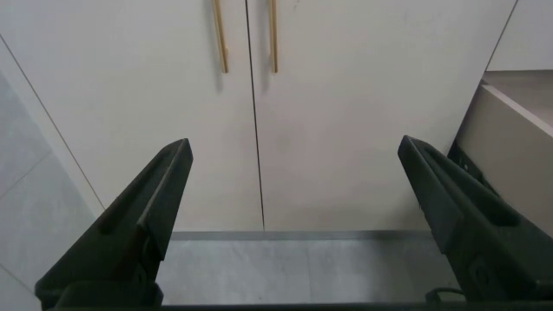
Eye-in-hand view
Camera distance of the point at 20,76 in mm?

509 mm

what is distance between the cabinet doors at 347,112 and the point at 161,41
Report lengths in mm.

348 mm

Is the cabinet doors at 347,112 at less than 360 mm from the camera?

No

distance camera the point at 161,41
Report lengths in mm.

465 mm

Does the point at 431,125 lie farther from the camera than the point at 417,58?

Yes

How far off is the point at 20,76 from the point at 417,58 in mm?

700 mm

